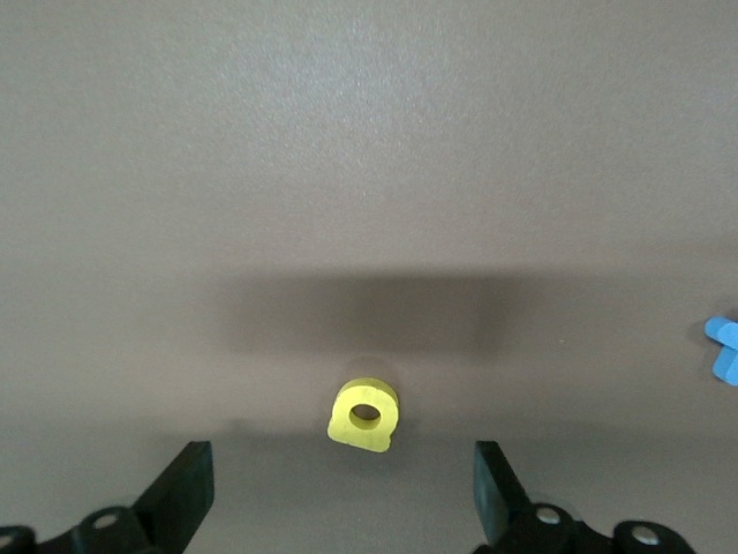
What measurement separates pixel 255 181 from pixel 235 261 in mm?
29

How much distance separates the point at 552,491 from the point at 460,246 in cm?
10.5

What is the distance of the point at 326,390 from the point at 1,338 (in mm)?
126

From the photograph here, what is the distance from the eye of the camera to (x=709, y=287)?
0.159 meters

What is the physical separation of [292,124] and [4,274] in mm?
122

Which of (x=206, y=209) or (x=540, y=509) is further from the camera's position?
(x=206, y=209)

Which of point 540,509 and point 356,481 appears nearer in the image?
point 540,509

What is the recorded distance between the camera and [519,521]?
10.3cm

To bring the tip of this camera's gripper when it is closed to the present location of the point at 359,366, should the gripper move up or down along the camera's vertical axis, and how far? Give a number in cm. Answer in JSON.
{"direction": "up", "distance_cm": 3.1}

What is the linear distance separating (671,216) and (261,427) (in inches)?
6.66

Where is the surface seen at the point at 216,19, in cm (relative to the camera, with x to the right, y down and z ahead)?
(-5.2, -8.8, 14.8)

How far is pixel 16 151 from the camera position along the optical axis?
0.157 metres

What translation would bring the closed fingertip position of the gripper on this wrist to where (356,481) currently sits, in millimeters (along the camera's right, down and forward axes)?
(4, 17, 13)

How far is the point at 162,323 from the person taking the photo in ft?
0.549

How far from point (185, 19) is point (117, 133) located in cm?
4.5

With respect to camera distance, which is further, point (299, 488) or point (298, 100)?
point (299, 488)

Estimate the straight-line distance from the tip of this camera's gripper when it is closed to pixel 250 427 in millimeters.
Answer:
39

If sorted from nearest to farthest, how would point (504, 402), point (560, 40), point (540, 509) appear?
point (540, 509)
point (560, 40)
point (504, 402)

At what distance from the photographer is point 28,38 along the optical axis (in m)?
0.150

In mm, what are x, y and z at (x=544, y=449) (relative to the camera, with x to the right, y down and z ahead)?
(67, 65, 172)

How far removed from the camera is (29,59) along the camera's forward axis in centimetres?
15.2

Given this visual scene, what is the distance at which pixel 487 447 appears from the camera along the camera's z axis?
143mm

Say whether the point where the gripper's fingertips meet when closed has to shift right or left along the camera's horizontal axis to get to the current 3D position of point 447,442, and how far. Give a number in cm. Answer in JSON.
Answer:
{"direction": "right", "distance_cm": 4.0}

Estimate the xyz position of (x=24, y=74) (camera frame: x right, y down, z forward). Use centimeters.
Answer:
(-11.9, -7.1, 15.3)

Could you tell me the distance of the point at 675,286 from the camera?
0.523ft

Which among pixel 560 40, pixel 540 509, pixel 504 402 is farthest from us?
pixel 504 402

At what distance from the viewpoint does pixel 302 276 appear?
0.163 m
